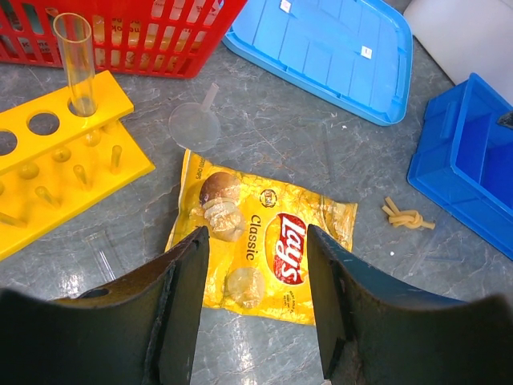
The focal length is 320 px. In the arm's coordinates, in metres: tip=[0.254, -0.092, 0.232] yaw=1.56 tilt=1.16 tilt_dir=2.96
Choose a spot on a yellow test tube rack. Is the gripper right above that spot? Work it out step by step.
Yellow test tube rack: pixel (59, 172)
Spot straight below the gripper: (183, 260)
Gap right in the picture ≈ -0.128 m
Gap up in the picture ≈ 0.081 m
Picture right, in the arm's axes = (cos(yaw), sin(yaw)) = (cos(1.56), sin(1.56)) = (0.011, 1.000)
Picture up, in the arm's axes = (-sin(yaw), cos(yaw)) = (-1.000, 0.011)
Move = gap right * picture right + gap up * picture up = -0.128 * (0.011, 1.000) + 0.081 * (-1.000, 0.011) = (-0.082, -0.127) m
New position = tip + move = (0.254, -0.092) + (-0.082, -0.127) = (0.172, -0.219) m
Length of the move = sqrt((-0.082)^2 + (-0.127)^2) = 0.151 m
Lined up (within 0.02 m)? 0.151 >= 0.02, so no
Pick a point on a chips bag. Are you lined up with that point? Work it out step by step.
Chips bag: pixel (257, 216)
Spot straight below the gripper: (183, 260)
Gap right in the picture ≈ 0.081 m
Gap up in the picture ≈ 0.052 m
Picture right, in the arm's axes = (cos(yaw), sin(yaw)) = (cos(1.56), sin(1.56)) = (0.011, 1.000)
Picture up, in the arm's axes = (-sin(yaw), cos(yaw)) = (-1.000, 0.011)
Move = gap right * picture right + gap up * picture up = 0.081 * (0.011, 1.000) + 0.052 * (-1.000, 0.011) = (-0.051, 0.082) m
New position = tip + move = (0.254, -0.092) + (-0.051, 0.082) = (0.203, -0.010) m
Length of the move = sqrt((-0.051)^2 + 0.082^2) = 0.097 m
Lined up (within 0.02 m)? 0.097 >= 0.02, so no
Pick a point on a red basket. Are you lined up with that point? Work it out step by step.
Red basket: pixel (159, 38)
Spot straight below the gripper: (183, 260)
Gap right in the picture ≈ -0.051 m
Gap up in the picture ≈ 0.198 m
Picture right, in the arm's axes = (cos(yaw), sin(yaw)) = (cos(1.56), sin(1.56)) = (0.011, 1.000)
Picture up, in the arm's axes = (-sin(yaw), cos(yaw)) = (-1.000, 0.011)
Move = gap right * picture right + gap up * picture up = -0.051 * (0.011, 1.000) + 0.198 * (-1.000, 0.011) = (-0.199, -0.049) m
New position = tip + move = (0.254, -0.092) + (-0.199, -0.049) = (0.055, -0.141) m
Length of the move = sqrt((-0.199)^2 + (-0.049)^2) = 0.205 m
Lined up (within 0.02 m)? 0.205 >= 0.02, so no
